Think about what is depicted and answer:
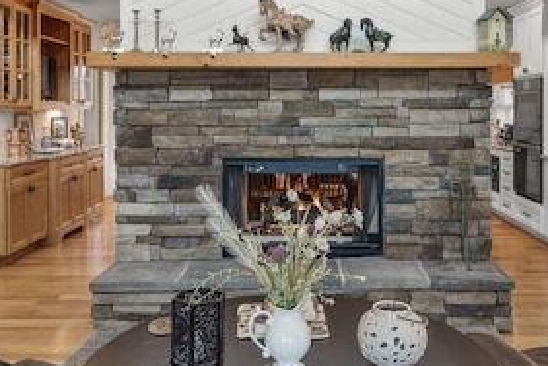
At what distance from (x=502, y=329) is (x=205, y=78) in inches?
98.3

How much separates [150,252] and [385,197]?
5.44ft

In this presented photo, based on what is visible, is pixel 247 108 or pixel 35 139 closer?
pixel 247 108

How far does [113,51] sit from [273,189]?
1439 millimetres

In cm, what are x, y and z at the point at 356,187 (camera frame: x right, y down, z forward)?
(59, 2, 423)

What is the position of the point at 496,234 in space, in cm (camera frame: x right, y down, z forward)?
(237, 53, 632)

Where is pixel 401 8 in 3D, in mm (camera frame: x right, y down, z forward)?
(876, -1197, 3968)

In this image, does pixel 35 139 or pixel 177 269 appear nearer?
pixel 177 269

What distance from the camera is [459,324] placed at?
368cm

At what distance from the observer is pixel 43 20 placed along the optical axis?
6.50 meters

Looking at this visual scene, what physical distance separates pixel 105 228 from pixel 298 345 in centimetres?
553

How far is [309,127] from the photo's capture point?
4.13 meters

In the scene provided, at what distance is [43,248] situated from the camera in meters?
5.94

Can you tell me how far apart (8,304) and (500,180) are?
525 centimetres

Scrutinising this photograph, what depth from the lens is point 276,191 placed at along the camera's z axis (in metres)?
4.32

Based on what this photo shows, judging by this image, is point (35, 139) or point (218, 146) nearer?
point (218, 146)

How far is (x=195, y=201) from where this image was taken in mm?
4200

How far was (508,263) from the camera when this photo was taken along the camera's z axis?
16.9 feet

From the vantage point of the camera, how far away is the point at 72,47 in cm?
710

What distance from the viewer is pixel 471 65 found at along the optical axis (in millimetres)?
3841

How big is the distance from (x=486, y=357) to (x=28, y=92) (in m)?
5.31
